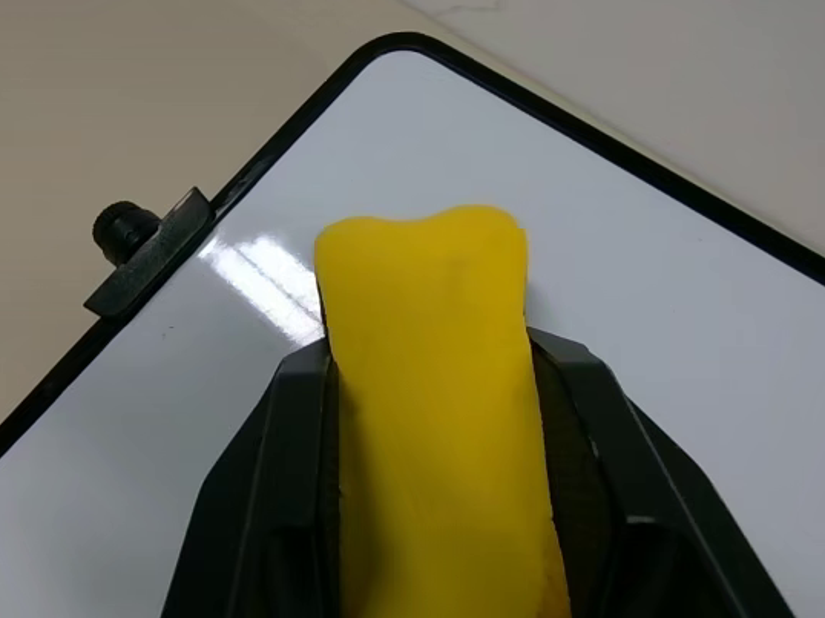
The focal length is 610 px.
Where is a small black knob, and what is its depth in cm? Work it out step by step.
Pixel: (121, 229)
Opposite edges: (101, 249), (141, 209)
Size in pixels = √((141 − 101)² + (249 − 209)²) = 57 px
Real size ≈ 1.2 cm
Depth = focal length × real size / size in pixels = 610 × 1.2 / 57 = 12.8 cm
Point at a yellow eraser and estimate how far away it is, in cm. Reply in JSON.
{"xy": [453, 563], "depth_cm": 8.1}
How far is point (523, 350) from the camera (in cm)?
9.1
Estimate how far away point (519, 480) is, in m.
0.082
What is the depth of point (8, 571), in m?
0.104
